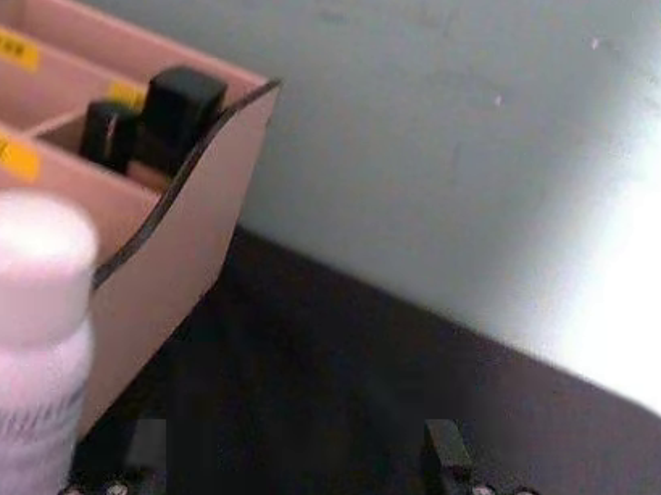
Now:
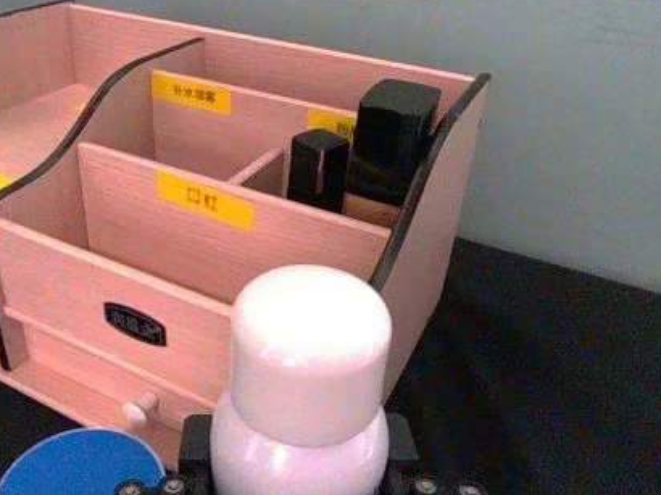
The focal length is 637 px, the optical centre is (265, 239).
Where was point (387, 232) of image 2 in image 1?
[157, 199]
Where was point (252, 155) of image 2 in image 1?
[51, 112]
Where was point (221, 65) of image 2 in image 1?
[37, 23]
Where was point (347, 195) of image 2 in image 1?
[131, 164]
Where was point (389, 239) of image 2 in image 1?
[157, 205]
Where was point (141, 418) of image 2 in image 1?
out of view
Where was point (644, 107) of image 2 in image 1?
[408, 137]
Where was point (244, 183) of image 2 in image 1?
[38, 137]
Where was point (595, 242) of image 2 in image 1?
[359, 248]
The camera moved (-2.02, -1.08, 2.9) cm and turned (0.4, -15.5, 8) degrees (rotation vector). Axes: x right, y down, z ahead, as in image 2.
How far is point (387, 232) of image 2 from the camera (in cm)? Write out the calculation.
In image 1: (157, 199)
Lens distortion: small
With the camera's turn undone = (157, 199) rotated by (-0.4, 15.5, -8) degrees = (326, 207)
Parallax in x = 326 − 387 = -61 px
Pixels from centre = 326 − 265 = 61 px
Depth = (focal length × move right − pixels from centre × move ahead) ÷ parallax = (637 × (-2.02) − 61 × 2.9) ÷ (-61) = (-1286.74 − 176.9) ÷ (-61) = -1463.64 ÷ (-61) = 24.0 cm
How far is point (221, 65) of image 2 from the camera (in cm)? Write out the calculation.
In image 1: (37, 23)
Lens distortion: small
With the camera's turn undone = (37, 23) rotated by (-0.4, 15.5, -8) degrees = (193, 61)
Parallax in x = 193 − 221 = -28 px
Pixels from centre = 193 − 265 = -72 px
Depth = (focal length × move right − pixels from centre × move ahead) ÷ parallax = (637 × (-2.02) − (-72) × 2.9) ÷ (-28) = (-1286.74 − (-208.8)) ÷ (-28) = -1077.94 ÷ (-28) = 38.5 cm
